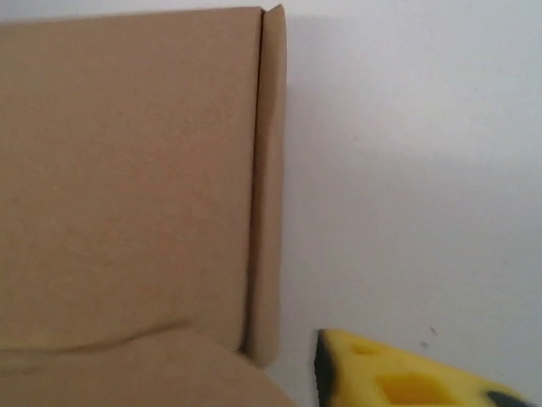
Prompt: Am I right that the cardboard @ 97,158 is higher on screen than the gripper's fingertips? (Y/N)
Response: Y

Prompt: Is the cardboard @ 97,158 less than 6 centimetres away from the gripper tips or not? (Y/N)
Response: N

